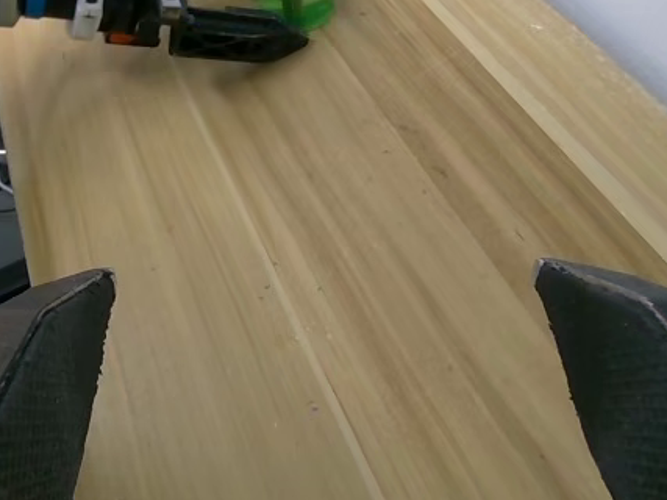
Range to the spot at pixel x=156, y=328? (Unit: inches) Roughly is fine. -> Approximately 10 in.
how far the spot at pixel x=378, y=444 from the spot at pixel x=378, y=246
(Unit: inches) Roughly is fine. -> Approximately 3 in.
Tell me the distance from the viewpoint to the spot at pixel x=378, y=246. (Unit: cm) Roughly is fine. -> Approximately 27 cm.
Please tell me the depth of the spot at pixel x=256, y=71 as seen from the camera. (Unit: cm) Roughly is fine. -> Approximately 33 cm.
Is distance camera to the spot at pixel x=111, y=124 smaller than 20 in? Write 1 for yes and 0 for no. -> 1
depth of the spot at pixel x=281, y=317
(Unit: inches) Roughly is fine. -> Approximately 10 in.
